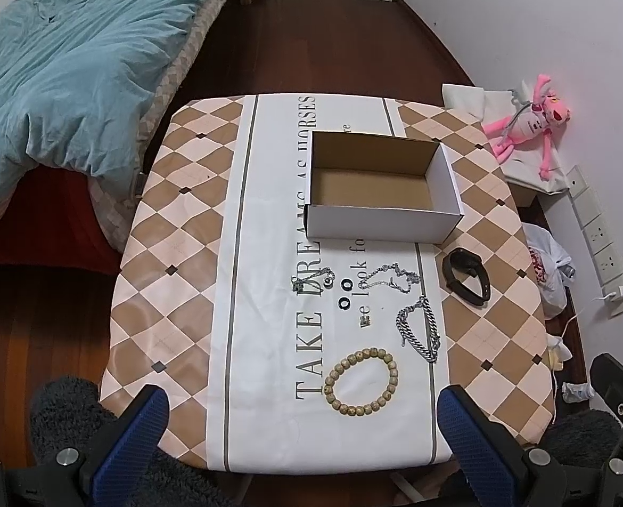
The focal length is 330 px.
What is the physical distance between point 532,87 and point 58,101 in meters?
1.28

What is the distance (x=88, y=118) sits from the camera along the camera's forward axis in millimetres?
378

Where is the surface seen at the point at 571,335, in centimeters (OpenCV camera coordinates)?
(79.3, 21.6, 73.9)

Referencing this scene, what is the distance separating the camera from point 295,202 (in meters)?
0.43

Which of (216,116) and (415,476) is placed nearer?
(216,116)

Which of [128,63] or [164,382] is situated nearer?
[164,382]

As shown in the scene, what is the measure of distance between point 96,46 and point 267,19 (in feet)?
5.30

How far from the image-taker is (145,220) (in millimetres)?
413

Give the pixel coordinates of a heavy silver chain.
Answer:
[420, 326]

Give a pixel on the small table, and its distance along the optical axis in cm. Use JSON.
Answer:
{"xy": [170, 228], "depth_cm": 40.7}

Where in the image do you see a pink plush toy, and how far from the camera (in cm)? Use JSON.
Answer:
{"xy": [532, 115], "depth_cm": 77.0}

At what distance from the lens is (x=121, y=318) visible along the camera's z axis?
342 millimetres

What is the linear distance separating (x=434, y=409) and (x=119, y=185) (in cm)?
54.8

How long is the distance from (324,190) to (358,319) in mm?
179

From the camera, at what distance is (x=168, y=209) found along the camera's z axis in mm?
421

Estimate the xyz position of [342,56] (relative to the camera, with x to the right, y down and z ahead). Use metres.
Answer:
(0.158, -0.973, 1.399)

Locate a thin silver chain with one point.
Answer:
[391, 276]

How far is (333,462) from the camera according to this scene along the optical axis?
0.29 metres

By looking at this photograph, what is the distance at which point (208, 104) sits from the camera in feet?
1.75

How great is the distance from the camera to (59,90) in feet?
1.16

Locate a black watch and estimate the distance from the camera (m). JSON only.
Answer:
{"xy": [465, 273], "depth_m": 0.389}

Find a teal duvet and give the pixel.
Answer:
(48, 89)

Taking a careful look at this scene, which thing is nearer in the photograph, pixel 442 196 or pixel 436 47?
pixel 442 196
